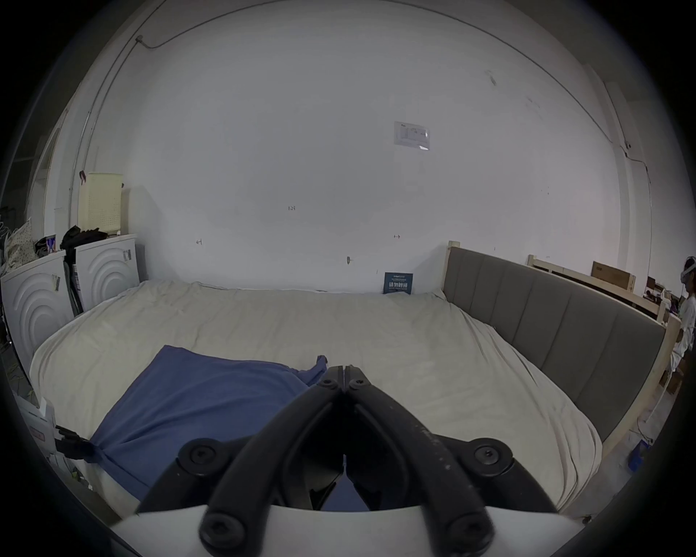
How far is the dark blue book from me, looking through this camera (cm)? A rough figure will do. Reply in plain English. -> The dark blue book has a depth from the camera of 123 cm.
